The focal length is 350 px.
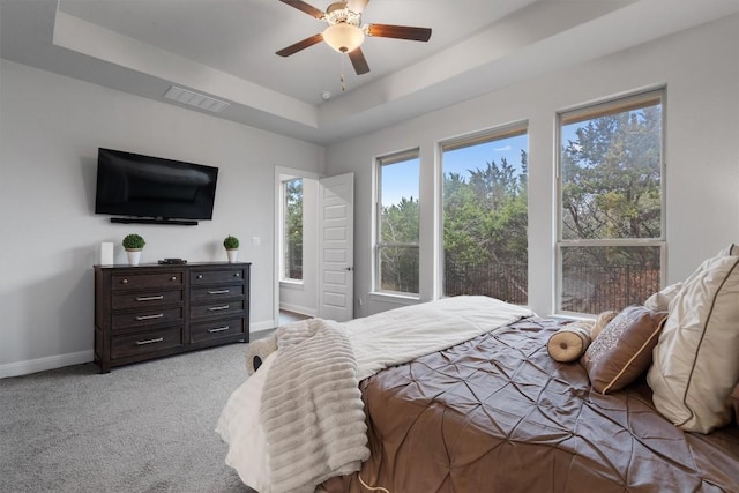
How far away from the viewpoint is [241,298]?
160 inches

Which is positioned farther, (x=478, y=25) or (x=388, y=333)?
(x=478, y=25)

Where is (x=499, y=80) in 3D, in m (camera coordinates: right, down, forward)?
(1.22, -1.56, 3.32)

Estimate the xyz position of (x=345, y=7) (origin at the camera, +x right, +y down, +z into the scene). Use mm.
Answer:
(-154, -1550, 2297)

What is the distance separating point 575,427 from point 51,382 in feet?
12.3

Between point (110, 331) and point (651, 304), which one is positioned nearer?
point (651, 304)

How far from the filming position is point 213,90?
12.0 ft

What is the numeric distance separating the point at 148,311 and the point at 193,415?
57.2 inches

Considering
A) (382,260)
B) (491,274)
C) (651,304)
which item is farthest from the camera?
(382,260)

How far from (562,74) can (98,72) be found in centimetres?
416

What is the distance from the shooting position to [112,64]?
306 centimetres

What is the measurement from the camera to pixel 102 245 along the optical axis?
334 cm

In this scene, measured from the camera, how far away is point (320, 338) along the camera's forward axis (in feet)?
4.97

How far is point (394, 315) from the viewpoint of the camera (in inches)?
82.9

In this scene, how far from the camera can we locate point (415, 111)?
406 centimetres

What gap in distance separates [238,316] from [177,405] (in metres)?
1.60

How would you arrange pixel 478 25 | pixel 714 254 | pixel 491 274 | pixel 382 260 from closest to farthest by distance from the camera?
pixel 714 254 < pixel 478 25 < pixel 491 274 < pixel 382 260

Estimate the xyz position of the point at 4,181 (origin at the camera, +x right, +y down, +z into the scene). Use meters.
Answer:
(-3.13, -0.55, 3.03)

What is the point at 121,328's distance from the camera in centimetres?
320

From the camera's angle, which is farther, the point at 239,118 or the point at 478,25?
the point at 239,118

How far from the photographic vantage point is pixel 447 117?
3.96 metres

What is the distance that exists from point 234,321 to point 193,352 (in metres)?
0.52

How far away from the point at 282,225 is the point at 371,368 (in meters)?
5.70
